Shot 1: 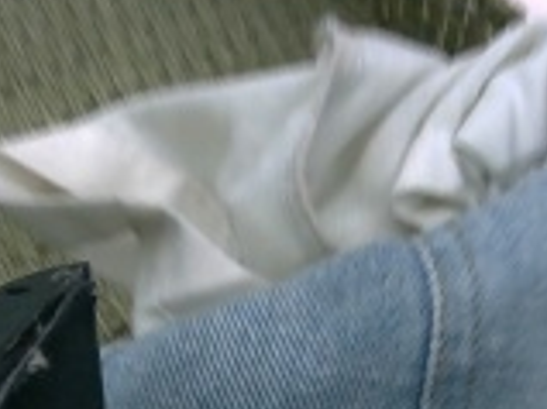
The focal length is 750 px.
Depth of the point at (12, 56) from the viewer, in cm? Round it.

It's 35 cm away.

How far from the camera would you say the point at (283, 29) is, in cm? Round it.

35 cm or so.

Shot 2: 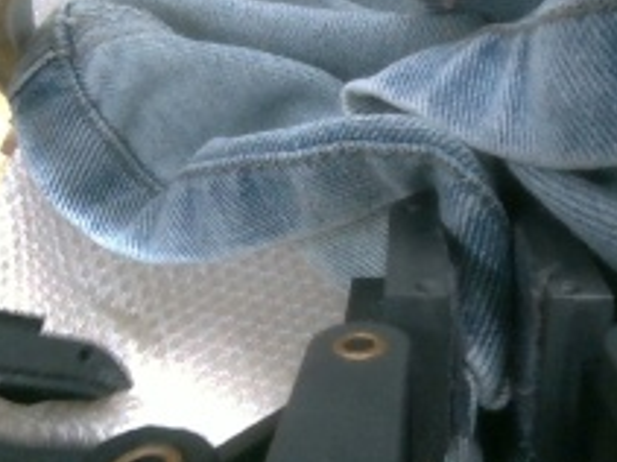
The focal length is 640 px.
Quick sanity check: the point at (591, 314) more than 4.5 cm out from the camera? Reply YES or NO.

YES

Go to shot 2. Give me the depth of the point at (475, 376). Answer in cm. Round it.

I'd say 8 cm.

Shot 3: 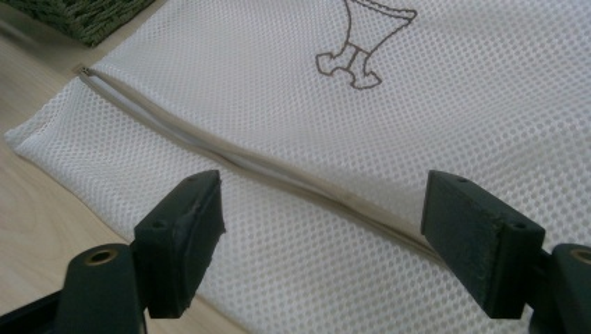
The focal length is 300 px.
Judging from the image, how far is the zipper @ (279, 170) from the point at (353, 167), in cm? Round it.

Looks like 4 cm.

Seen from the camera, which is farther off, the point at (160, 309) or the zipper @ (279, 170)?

The more distant is the zipper @ (279, 170).

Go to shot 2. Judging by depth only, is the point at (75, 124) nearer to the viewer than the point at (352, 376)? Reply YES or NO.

NO

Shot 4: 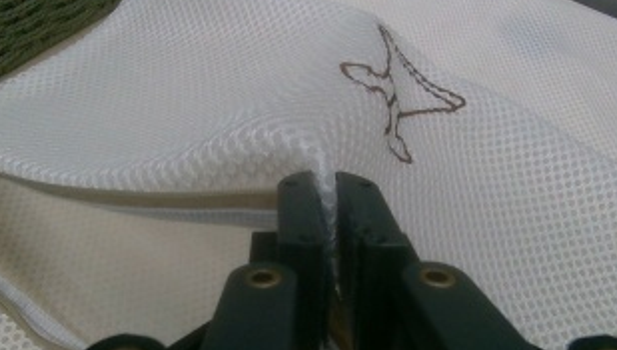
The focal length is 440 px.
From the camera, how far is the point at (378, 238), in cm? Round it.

Maybe 8 cm.

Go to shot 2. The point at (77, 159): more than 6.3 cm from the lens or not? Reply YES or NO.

YES

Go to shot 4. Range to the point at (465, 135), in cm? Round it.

Maybe 21 cm.

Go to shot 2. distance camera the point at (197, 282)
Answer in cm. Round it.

Approximately 12 cm.

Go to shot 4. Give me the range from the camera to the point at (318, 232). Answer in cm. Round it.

8 cm or so.

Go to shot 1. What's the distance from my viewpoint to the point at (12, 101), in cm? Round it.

The depth is 34 cm.

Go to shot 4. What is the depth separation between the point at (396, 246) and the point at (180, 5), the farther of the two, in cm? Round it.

My estimate is 17 cm.

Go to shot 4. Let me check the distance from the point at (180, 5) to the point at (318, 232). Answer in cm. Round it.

roughly 21 cm

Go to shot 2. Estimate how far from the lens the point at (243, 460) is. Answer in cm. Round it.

6 cm, roughly.

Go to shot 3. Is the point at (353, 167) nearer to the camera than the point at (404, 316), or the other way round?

The point at (404, 316) is closer.

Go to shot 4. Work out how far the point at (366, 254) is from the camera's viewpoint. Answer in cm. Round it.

Around 8 cm.

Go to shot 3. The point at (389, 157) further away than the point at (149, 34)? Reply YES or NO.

NO

